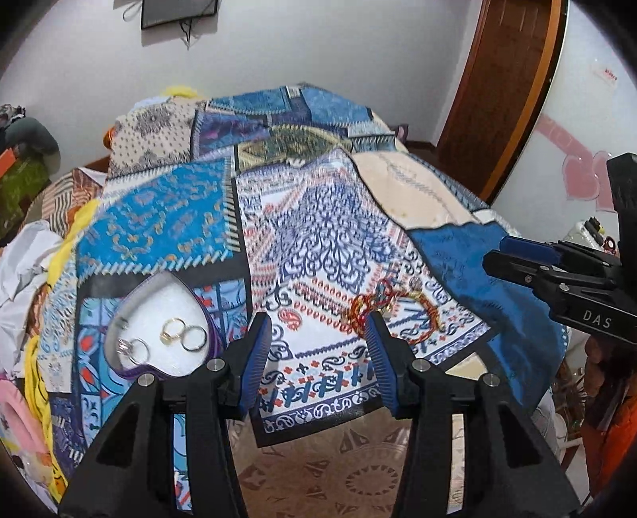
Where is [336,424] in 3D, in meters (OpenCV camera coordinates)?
(0.009, 0.091, 0.110)

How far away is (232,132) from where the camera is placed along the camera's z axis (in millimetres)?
552

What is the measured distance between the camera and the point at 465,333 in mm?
148

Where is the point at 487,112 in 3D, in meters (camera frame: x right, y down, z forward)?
(1.298, -1.113, 1.306)

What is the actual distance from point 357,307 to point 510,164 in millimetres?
1273

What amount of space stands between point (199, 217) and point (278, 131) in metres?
0.30

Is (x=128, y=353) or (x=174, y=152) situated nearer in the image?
(x=128, y=353)

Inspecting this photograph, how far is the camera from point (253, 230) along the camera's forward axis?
0.27 meters

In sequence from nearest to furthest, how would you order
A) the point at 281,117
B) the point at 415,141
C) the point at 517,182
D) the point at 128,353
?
the point at 128,353 → the point at 281,117 → the point at 517,182 → the point at 415,141

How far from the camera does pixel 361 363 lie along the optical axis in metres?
0.14

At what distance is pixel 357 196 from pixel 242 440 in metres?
0.25

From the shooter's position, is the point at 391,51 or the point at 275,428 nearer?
the point at 275,428

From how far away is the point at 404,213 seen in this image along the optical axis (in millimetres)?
274

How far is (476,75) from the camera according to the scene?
1.25m

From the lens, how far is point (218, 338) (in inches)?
6.49

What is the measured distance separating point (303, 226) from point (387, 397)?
0.17 metres

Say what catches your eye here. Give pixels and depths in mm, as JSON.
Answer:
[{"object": "bedspread", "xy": [339, 239], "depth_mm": 212}, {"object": "heart-shaped dish", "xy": [131, 295], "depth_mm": 165}]

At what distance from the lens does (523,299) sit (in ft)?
0.58
